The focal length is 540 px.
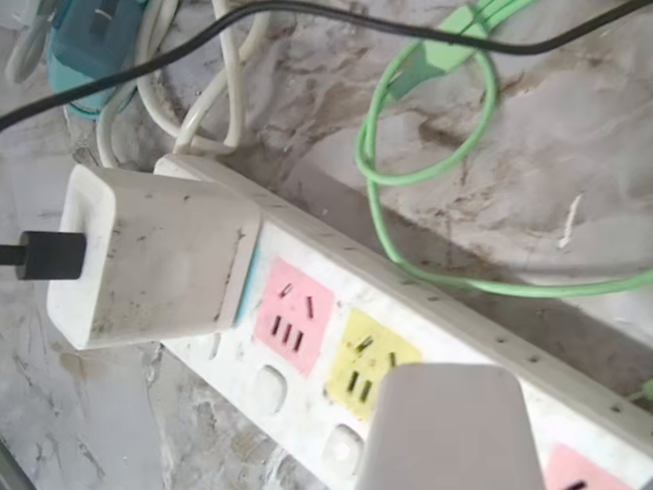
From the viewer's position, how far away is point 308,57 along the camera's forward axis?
0.830 feet

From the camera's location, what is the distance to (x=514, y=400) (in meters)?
0.087

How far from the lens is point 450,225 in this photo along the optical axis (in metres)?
0.204

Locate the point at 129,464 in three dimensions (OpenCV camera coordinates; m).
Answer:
(-0.110, 0.121, 0.346)

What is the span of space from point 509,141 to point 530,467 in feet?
0.456

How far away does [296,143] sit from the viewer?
258 millimetres

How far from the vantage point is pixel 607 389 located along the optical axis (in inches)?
6.26

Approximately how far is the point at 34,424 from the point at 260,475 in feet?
0.713

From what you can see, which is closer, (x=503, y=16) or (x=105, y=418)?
(x=503, y=16)

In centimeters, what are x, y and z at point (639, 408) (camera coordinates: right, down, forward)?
(10.2, 5.0, 15.6)

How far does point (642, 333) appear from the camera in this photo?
0.513ft

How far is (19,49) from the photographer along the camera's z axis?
1.112ft

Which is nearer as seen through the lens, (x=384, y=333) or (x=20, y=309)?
(x=384, y=333)

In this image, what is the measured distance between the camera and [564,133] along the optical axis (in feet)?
0.573

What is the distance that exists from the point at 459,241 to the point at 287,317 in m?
0.073

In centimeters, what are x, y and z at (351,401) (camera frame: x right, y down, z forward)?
(1.1, 5.4, 19.8)

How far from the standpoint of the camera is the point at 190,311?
219 millimetres

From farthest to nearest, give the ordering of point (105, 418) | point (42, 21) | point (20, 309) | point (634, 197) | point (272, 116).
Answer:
point (20, 309), point (105, 418), point (42, 21), point (272, 116), point (634, 197)

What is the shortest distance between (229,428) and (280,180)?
0.397ft

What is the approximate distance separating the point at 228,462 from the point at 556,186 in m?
0.210

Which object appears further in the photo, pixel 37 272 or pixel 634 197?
pixel 37 272

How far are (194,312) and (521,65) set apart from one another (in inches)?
5.89

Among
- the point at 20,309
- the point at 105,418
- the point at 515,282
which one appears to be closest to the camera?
the point at 515,282
